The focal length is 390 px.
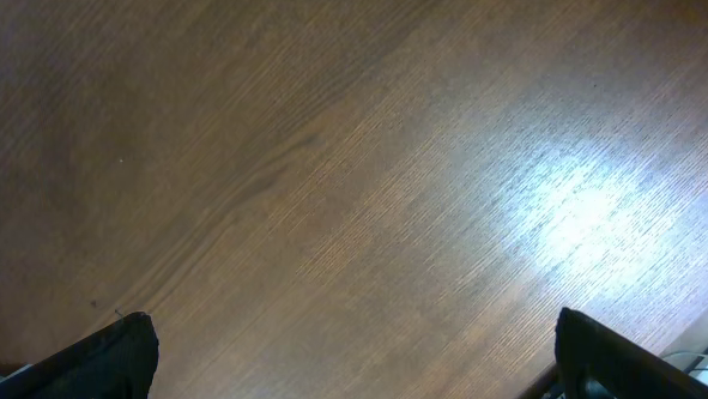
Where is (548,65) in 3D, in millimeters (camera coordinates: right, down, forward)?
(163, -113, 329)

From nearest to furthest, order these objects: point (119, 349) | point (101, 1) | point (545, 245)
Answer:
point (119, 349) → point (101, 1) → point (545, 245)

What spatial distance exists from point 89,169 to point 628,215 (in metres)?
0.473

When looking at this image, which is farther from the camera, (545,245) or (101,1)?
(545,245)

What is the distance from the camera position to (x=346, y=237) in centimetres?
34.2

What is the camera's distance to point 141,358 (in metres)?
0.087

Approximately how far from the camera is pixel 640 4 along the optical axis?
325 mm

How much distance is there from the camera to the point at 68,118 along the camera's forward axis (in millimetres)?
311

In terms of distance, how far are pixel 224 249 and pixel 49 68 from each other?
0.205 meters

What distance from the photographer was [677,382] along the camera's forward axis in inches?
2.53

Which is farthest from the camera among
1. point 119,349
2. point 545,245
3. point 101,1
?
point 545,245

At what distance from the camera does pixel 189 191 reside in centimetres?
32.7

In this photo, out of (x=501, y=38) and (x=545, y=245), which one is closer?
(x=501, y=38)

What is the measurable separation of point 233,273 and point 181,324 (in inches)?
2.65

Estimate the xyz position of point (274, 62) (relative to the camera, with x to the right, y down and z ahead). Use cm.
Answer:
(-6.5, -11.2, 31.5)

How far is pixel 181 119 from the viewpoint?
1.040ft

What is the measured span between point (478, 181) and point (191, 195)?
0.814 ft

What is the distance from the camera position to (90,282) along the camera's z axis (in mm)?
334

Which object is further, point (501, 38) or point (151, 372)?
point (501, 38)

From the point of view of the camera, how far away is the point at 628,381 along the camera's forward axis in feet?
0.237

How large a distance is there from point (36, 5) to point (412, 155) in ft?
1.072

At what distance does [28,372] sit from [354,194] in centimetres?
28.0

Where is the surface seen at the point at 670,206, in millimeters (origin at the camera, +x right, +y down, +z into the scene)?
(284, 6, 355)
